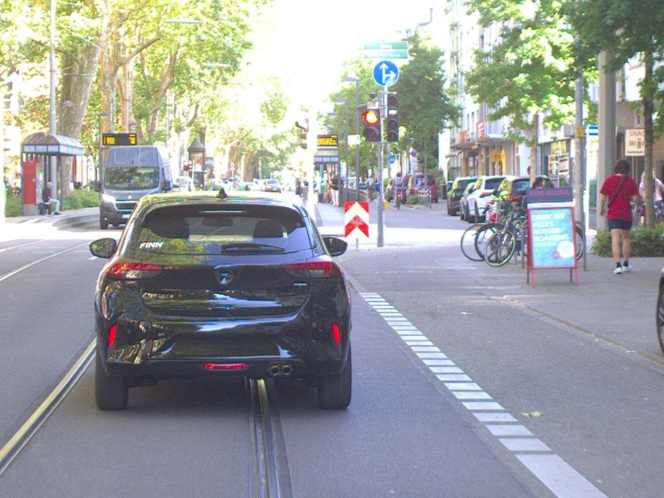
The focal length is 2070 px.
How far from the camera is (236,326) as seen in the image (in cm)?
1282

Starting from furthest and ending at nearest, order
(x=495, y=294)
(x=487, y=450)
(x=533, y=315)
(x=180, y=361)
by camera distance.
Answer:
(x=495, y=294) → (x=533, y=315) → (x=180, y=361) → (x=487, y=450)

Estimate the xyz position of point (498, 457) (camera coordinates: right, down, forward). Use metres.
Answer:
(0.94, 1.17, 11.71)

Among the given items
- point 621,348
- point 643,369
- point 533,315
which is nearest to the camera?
point 643,369

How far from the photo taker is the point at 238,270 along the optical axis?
42.5ft

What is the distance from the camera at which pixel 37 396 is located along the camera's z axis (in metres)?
14.5

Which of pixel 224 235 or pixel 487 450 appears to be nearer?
pixel 487 450

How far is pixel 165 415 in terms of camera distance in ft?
44.2

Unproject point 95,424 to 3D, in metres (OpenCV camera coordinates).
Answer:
(-1.49, 1.10, 13.05)

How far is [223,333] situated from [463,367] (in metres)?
4.77

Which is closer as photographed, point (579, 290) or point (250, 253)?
point (250, 253)

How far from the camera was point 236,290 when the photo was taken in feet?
42.4

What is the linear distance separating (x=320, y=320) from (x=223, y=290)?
64cm

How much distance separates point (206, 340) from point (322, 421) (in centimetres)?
98

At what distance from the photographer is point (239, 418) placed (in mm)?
13311

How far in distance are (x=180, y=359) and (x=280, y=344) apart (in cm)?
64

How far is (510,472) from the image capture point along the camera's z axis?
1105cm

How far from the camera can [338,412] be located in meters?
13.5

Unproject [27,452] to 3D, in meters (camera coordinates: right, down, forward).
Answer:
(-1.73, 1.15, 11.76)

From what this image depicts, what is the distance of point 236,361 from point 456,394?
2792 mm

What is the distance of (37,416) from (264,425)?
152 cm

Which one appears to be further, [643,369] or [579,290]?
[579,290]

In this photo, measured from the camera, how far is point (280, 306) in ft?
42.4
